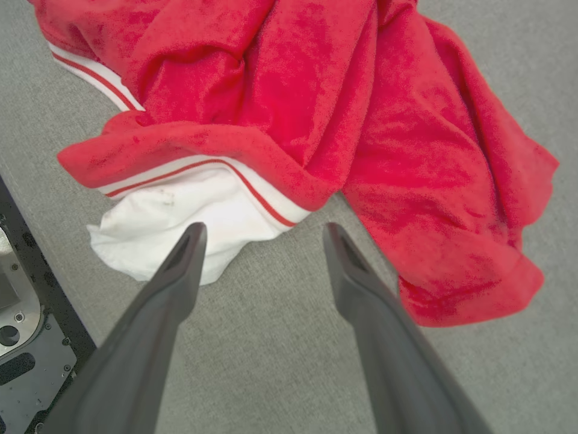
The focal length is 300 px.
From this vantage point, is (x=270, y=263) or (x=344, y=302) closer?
(x=344, y=302)

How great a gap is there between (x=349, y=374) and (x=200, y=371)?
0.311ft

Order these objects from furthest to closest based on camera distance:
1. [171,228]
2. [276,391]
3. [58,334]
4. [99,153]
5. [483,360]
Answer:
[58,334] → [483,360] → [276,391] → [171,228] → [99,153]

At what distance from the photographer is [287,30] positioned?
6.36 inches

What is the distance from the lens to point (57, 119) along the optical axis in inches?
6.82

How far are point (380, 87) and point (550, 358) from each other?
0.23 meters

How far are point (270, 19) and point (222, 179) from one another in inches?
3.73

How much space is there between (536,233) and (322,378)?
182 mm

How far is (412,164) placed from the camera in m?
0.17

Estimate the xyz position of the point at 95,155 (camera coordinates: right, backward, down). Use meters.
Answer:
(-0.095, -0.136, -0.031)

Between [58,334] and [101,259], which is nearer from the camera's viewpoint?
[101,259]

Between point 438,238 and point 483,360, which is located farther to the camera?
point 483,360

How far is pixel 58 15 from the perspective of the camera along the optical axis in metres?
0.15

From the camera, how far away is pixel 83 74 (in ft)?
0.56

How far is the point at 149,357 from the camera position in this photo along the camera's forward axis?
63mm

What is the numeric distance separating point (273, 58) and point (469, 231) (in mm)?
141

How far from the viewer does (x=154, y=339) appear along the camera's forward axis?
0.07 meters

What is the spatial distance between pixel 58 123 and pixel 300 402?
23.7cm

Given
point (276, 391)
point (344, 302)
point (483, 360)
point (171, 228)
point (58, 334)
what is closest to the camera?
point (344, 302)

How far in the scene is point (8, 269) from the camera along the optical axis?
1.001ft

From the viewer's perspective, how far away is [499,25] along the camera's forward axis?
0.23 meters

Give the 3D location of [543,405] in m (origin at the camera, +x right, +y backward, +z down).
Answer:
(0.183, -0.222, 0.136)

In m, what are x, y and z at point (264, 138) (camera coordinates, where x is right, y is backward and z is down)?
(-0.013, -0.149, -0.040)
